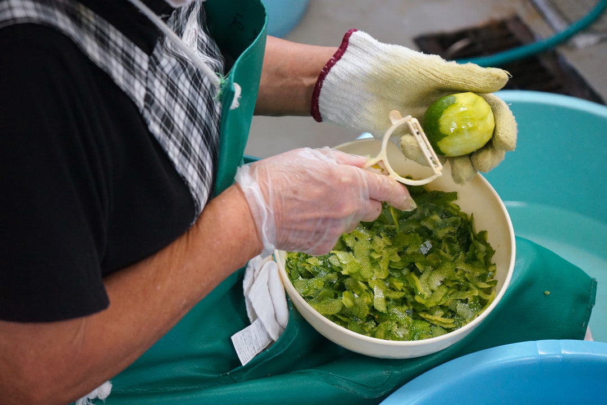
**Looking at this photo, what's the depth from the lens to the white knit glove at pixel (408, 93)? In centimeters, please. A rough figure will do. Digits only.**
81

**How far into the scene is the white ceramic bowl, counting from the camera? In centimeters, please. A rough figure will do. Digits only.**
88

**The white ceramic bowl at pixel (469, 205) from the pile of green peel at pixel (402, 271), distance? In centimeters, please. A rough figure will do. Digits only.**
12

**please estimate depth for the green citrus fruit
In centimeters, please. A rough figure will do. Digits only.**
73

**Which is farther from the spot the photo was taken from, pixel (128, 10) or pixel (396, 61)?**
pixel (396, 61)

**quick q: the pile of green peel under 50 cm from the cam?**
No.

